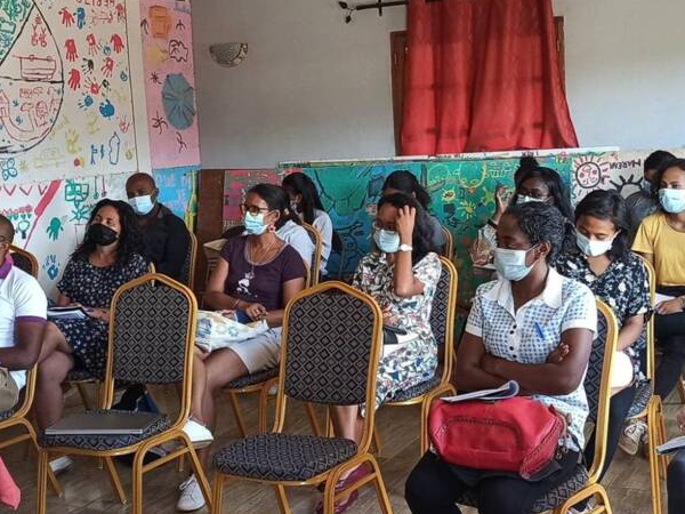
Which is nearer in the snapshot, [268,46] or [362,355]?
[362,355]

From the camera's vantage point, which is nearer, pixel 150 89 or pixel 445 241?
pixel 445 241

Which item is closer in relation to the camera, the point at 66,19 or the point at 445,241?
the point at 445,241

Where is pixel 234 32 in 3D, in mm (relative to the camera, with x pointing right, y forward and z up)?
(-879, 8290, 1827)

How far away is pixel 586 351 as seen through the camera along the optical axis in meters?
2.88

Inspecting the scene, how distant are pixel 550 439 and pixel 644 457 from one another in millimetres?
1659

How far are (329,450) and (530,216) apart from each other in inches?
37.2

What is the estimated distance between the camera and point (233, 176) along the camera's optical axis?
709 centimetres

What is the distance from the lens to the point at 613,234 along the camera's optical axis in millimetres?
3686

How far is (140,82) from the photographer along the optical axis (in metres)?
7.12

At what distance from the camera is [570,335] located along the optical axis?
2.90 metres

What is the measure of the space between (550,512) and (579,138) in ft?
16.1

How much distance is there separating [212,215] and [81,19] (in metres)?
1.58

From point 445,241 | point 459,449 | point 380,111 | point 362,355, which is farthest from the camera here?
point 380,111

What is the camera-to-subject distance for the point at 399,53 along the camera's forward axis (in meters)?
7.67

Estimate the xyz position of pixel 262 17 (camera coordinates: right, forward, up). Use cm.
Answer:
(-65, 815, 191)

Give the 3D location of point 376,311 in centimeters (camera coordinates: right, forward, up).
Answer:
(11, 330, -18)

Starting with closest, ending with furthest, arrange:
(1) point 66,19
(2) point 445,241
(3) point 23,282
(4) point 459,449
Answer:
(4) point 459,449, (3) point 23,282, (2) point 445,241, (1) point 66,19

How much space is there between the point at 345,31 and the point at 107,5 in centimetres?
193

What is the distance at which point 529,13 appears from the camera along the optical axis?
7.11 m

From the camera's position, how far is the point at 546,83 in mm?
7140

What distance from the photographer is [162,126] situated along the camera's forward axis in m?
7.35

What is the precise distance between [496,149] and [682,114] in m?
1.27
